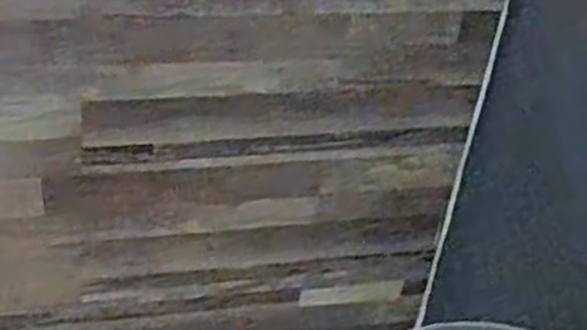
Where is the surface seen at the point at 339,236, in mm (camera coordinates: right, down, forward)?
(93, 146, 1749)

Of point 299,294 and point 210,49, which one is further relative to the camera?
point 299,294

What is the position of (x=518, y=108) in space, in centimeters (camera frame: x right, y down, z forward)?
(39.8, -10.2, 150.4)

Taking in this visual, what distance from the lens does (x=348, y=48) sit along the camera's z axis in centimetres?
148.7

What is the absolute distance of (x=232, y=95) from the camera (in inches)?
58.64

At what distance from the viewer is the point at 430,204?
171.7cm

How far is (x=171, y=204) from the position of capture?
156.7 centimetres

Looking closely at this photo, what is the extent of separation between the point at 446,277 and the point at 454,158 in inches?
11.70

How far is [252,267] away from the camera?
67.25 inches

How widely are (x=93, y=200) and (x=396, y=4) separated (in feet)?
2.124

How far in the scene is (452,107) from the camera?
159.3 cm

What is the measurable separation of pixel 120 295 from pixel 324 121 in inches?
20.40

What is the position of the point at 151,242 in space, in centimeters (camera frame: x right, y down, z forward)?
(-27.4, 14.9, 158.5)

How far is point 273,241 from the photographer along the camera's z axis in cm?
169.6

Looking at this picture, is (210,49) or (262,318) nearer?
(210,49)

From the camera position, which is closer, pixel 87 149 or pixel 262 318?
pixel 87 149

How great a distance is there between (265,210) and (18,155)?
0.494m

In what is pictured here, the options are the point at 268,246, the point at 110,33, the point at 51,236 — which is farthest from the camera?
the point at 268,246

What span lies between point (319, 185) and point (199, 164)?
24.2 cm

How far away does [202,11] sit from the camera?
4.536 ft

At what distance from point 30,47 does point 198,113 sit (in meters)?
0.330

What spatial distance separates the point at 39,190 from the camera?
1447 mm

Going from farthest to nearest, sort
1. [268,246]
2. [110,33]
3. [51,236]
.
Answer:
1. [268,246]
2. [51,236]
3. [110,33]
